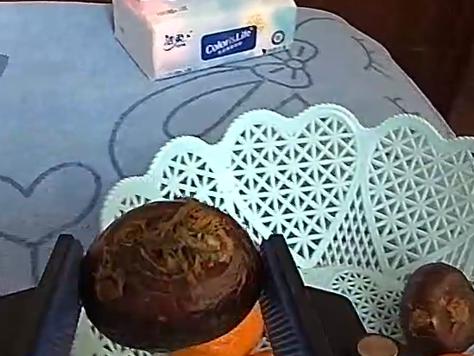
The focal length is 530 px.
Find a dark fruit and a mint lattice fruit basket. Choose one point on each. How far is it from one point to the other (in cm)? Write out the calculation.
Dark fruit: at (170, 277), depth ≈ 10.6 cm
Mint lattice fruit basket: at (367, 204), depth ≈ 25.0 cm
Gap in the image plane ≈ 10.0 cm
Depth gap = 25.0 − 10.6 = 14.4 cm
Straight-line distance = √(gap in the image plane² + depth gap²) = √(10.0² + 14.4²) = 17.5 cm
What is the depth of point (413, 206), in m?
0.242
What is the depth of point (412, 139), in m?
0.245
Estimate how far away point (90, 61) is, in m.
0.416
